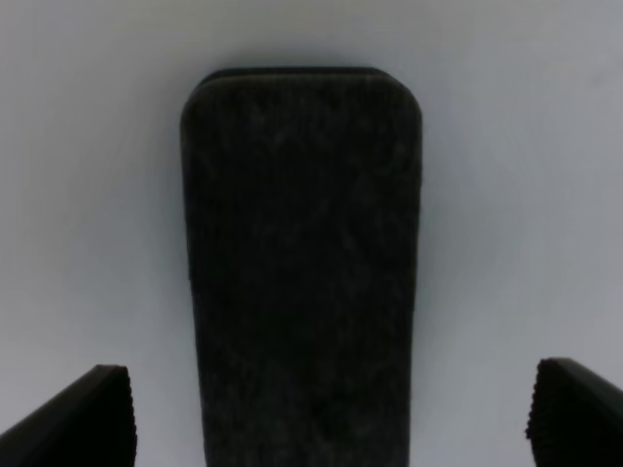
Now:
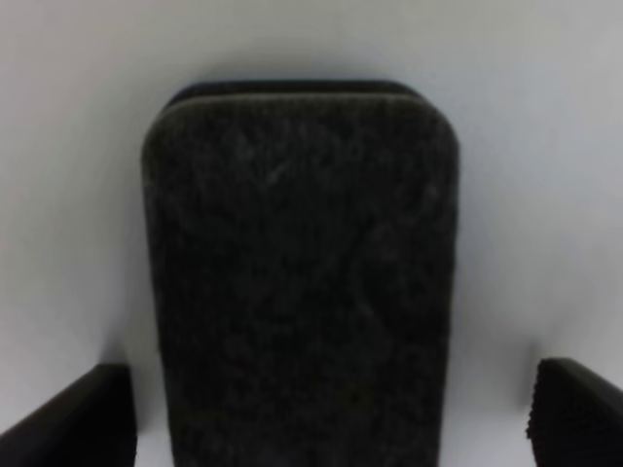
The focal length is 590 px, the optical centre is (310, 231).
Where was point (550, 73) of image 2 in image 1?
[497, 61]
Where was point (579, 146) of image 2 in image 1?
[523, 120]
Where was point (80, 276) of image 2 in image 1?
[124, 226]
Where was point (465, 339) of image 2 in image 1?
[436, 282]
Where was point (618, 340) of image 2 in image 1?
[563, 283]
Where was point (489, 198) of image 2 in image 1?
[452, 163]
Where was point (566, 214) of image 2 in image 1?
[514, 176]
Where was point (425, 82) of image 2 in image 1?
[400, 68]
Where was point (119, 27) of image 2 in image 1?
[161, 25]
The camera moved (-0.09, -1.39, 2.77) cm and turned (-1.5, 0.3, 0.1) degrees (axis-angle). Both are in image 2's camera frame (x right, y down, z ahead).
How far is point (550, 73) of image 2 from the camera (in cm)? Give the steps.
Match in image 1: (497, 61)
Lens distortion: small
Without the rotation = (497, 61) rotated by (1.5, -0.3, -0.1) degrees = (495, 44)
Shift in x = 495 − 550 = -55 px
Pixels from centre = 495 − 310 = 185 px
Depth = (focal length × move right − pixels from centre × move ahead) ÷ shift = (590 × (-0.09) − 185 × 2.77) ÷ (-55) = (-53.1 − 512.45) ÷ (-55) = -565.55 ÷ (-55) = 10.3 cm
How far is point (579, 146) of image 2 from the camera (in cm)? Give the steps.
Match in image 1: (523, 120)
Lens distortion: small
Without the rotation = (523, 120) rotated by (1.5, -0.3, -0.1) degrees = (520, 104)
Shift in x = 520 − 579 = -59 px
Pixels from centre = 520 − 310 = 210 px
Depth = (focal length × move right − pixels from centre × move ahead) ÷ shift = (590 × (-0.09) − 210 × 2.77) ÷ (-59) = (-53.1 − 581.7) ÷ (-59) = -634.8 ÷ (-59) = 10.8 cm
